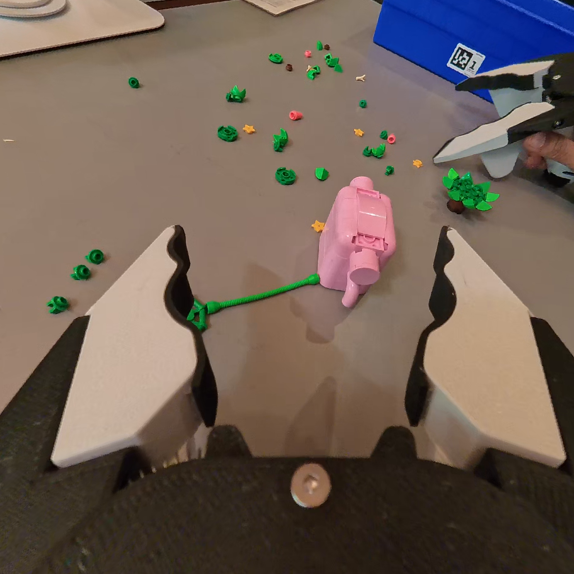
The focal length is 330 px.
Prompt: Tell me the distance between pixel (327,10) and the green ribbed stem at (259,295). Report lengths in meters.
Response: About 0.532 metres

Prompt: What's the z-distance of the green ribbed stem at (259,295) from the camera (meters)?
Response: About 0.195 metres

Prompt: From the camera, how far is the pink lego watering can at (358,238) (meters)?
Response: About 0.176 metres

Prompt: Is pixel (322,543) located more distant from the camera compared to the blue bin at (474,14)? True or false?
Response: False

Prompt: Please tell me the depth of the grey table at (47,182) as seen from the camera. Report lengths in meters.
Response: About 0.213 metres

